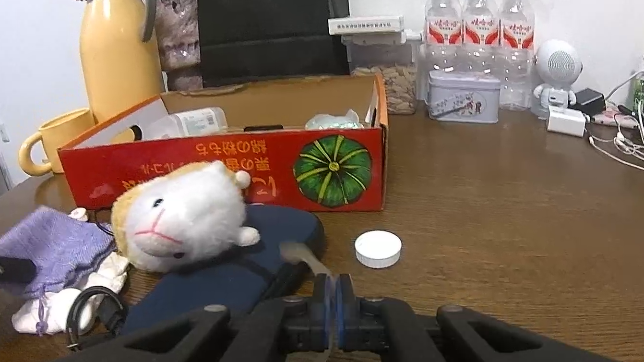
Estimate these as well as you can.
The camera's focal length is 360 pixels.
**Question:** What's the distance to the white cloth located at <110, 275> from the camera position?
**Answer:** It's 21 centimetres away.

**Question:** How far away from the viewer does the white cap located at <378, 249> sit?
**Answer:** Roughly 23 centimetres.

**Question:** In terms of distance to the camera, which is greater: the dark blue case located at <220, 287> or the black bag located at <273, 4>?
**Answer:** That would be the black bag.

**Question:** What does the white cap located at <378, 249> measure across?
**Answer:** About 3 centimetres across.

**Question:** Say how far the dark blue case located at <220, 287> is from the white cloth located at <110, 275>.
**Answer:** 10 centimetres

